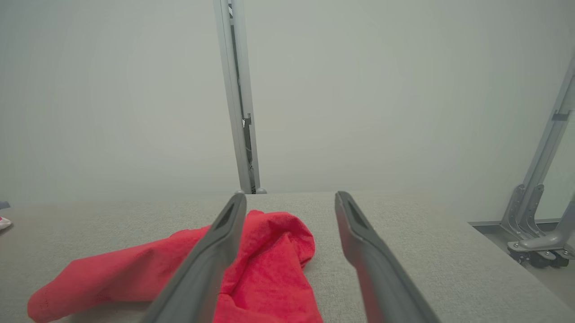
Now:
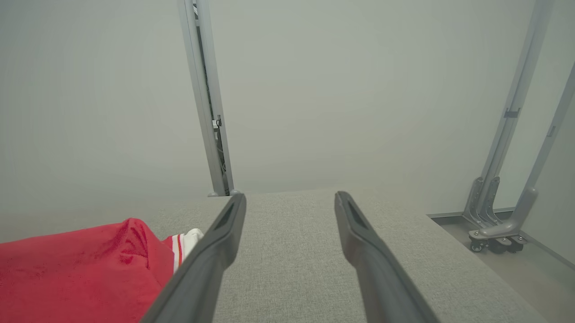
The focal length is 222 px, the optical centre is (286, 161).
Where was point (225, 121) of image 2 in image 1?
[255, 119]
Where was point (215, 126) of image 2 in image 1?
[244, 125]
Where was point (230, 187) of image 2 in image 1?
[257, 185]
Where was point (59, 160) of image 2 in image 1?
[99, 154]
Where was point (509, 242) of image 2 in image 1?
[553, 256]
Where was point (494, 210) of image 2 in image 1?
[536, 220]
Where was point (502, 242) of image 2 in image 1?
[544, 255]
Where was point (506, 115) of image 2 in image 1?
[555, 118]
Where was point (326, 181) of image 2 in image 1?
[354, 183]
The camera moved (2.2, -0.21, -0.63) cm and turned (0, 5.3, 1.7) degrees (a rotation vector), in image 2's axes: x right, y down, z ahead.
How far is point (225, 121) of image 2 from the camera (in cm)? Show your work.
In image 1: (255, 119)
Lens distortion: small
With the camera's turn undone = (255, 119) rotated by (0, -5.3, -1.7) degrees = (232, 120)
Shift in x = 232 − 225 = 7 px, too small to triangulate
Depth by eye ≈ 68.4 cm
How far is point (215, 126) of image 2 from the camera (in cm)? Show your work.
In image 1: (244, 125)
Lens distortion: small
With the camera's turn undone = (244, 125) rotated by (0, -5.3, -1.7) degrees = (221, 126)
Shift in x = 221 − 215 = 6 px, too small to triangulate
Depth by eye ≈ 69.2 cm
